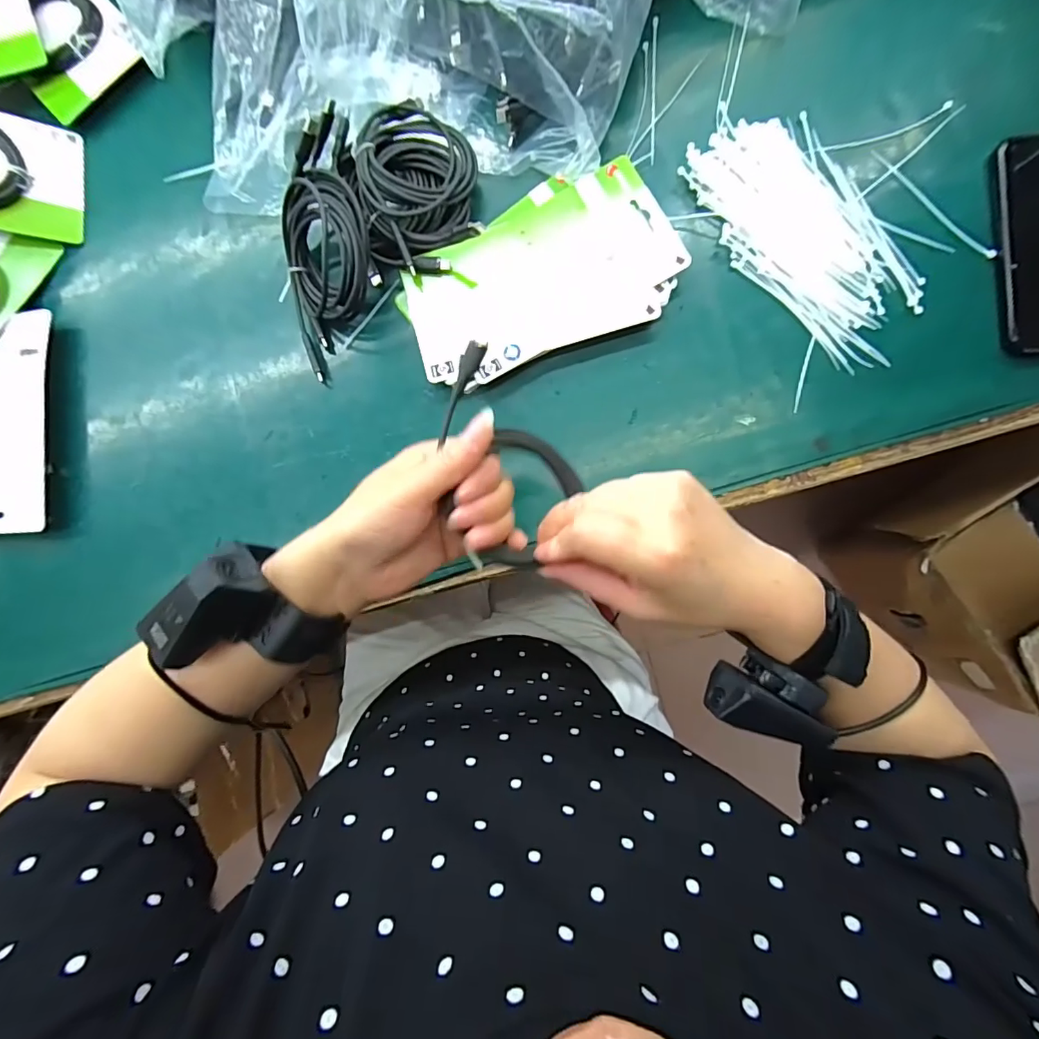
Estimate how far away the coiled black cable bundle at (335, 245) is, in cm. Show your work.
Edge pixels: (332, 102), (326, 384)
True span: about 21.7 cm
Span in the image = sqrt((332 - 326)^2 + (384 - 102)^2) = 282 px
Focal length: about 490 px
Distance = focal length * true span / span in the image = 490 * 21.7 / 282 = 37.7 cm
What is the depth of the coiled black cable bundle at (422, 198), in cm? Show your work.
Edge pixels: (415, 103), (415, 273)
True span: about 12.8 cm
Span in the image = 273 - 103 = 170 px
Distance = focal length * true span / span in the image = 490 * 12.8 / 170 = 36.9 cm
